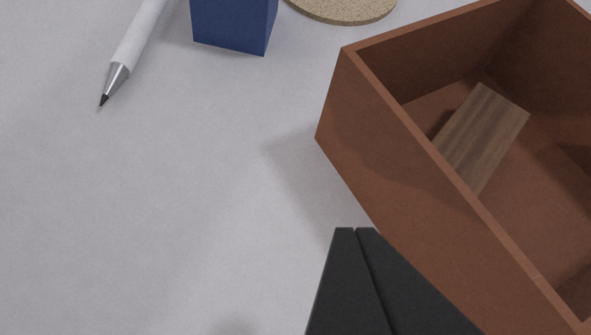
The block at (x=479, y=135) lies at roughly 190 millimeters from the camera.
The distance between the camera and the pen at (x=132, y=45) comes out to 211 millimeters.
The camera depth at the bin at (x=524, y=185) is 207 millimeters.
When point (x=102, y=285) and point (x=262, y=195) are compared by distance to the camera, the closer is point (x=102, y=285).
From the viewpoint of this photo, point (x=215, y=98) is 213 millimeters away.
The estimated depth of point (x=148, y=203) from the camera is 180 millimeters.
